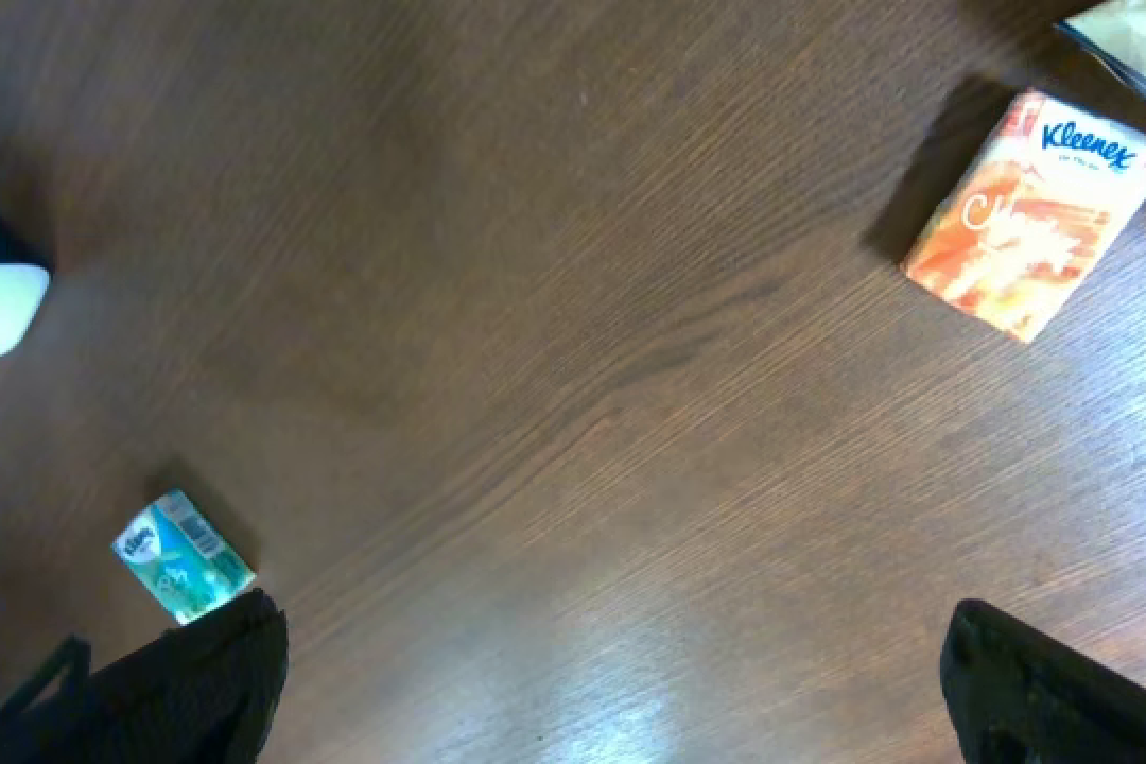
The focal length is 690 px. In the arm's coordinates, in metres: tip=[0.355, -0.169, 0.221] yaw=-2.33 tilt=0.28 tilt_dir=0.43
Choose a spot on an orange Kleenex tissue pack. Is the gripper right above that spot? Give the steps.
Orange Kleenex tissue pack: at (1068, 170)
Where the gripper would land: (749, 302)
Gap right in the image ≈ 0.106 m
Gap up in the image ≈ 0.058 m
Image right, in the arm's axes = (cos(yaw), sin(yaw)) = (cos(-2.33), sin(-2.33)) = (-0.688, -0.725)
Image up, in the arm's axes = (-sin(yaw), cos(yaw)) = (0.725, -0.688)
Move = gap right · image right + gap up · image up = 0.106 · (-0.688, -0.725) + 0.058 · (0.725, -0.688) = (-0.031, -0.117) m
Target = tip + move = (0.355, -0.169) + (-0.031, -0.117) = (0.324, -0.286) m
Distance to move = √((-0.031)² + (-0.117)²) = 0.121 m
Lined up (within 0.02 m)? 0.121 ≥ 0.02, so no
